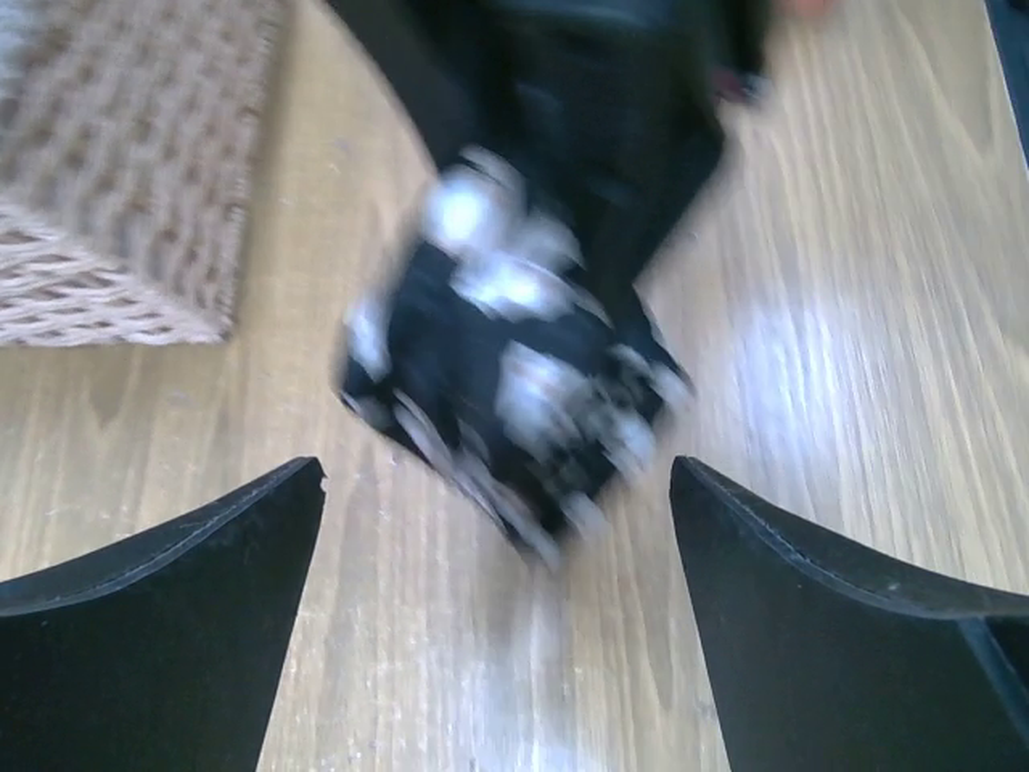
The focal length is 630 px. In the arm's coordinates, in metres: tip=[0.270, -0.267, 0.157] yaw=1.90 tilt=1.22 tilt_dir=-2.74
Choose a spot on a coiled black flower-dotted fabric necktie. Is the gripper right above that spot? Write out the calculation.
Coiled black flower-dotted fabric necktie: at (487, 362)
Spot straight below the gripper: (491, 473)
Offset right in the image ≈ 0.006 m
Offset up in the image ≈ 0.016 m
Image right, in the arm's axes = (cos(yaw), sin(yaw)) = (cos(1.90), sin(1.90)) = (-0.323, 0.946)
Image up, in the arm's axes = (-sin(yaw), cos(yaw)) = (-0.946, -0.323)
Move = offset right × image right + offset up × image up = 0.006 × (-0.323, 0.946) + 0.016 × (-0.946, -0.323) = (-0.017, 0.001) m
Goal = tip + move = (0.270, -0.267) + (-0.017, 0.001) = (0.253, -0.266) m
Length of the move = √((-0.017)² + 0.001²) = 0.017 m
Lined up (within 0.02 m)? 0.017 < 0.02, so yes
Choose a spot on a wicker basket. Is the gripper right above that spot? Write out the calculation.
Wicker basket: at (134, 97)
Spot straight below the gripper: (491, 473)
Offset right in the image ≈ -0.173 m
Offset up in the image ≈ 0.182 m
Image right, in the arm's axes = (cos(yaw), sin(yaw)) = (cos(1.90), sin(1.90)) = (-0.323, 0.946)
Image up, in the arm's axes = (-sin(yaw), cos(yaw)) = (-0.946, -0.323)
Move = offset right × image right + offset up × image up = -0.173 × (-0.323, 0.946) + 0.182 × (-0.946, -0.323) = (-0.116, -0.222) m
Goal = tip + move = (0.270, -0.267) + (-0.116, -0.222) = (0.154, -0.489) m
Length of the move = √((-0.116)² + (-0.222)²) = 0.250 m
Lined up (within 0.02 m)? 0.250 ≥ 0.02, so no
